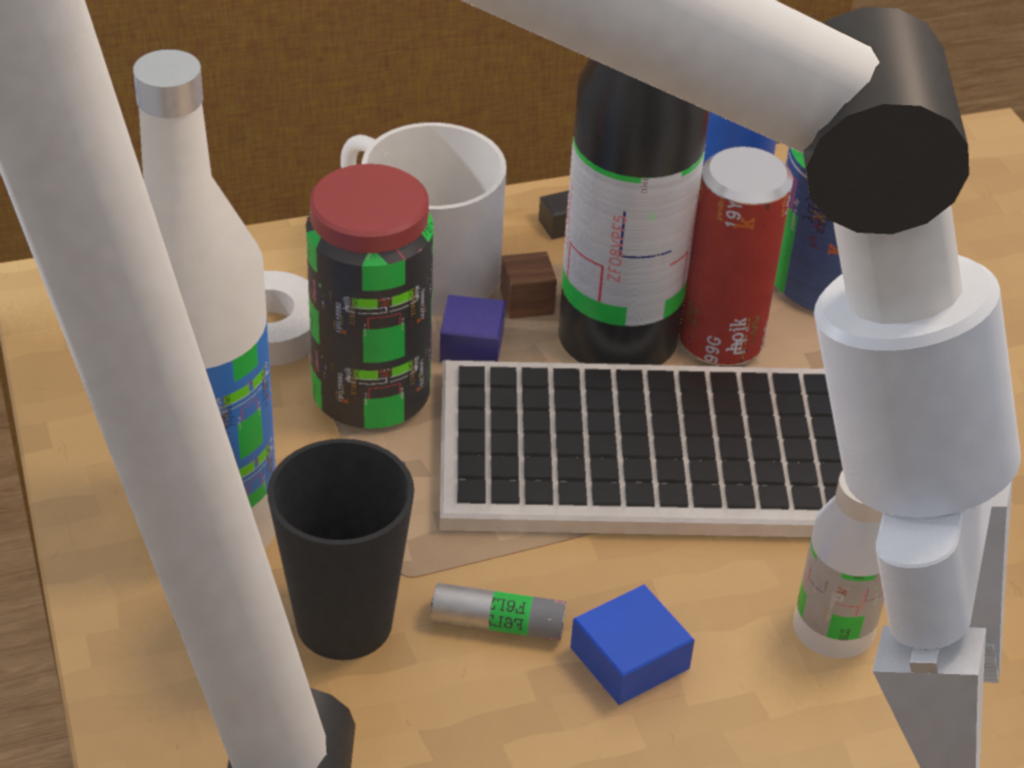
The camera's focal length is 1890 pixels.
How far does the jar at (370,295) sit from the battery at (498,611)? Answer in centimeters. 18.8 cm
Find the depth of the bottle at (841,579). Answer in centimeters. 96.8 cm
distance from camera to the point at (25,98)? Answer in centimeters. 56.4 cm
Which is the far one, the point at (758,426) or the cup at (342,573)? the point at (758,426)
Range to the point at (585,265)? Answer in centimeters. 111.8 cm
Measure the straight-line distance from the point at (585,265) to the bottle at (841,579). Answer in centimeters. 25.9 cm
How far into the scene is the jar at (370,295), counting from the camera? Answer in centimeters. 104.1 cm
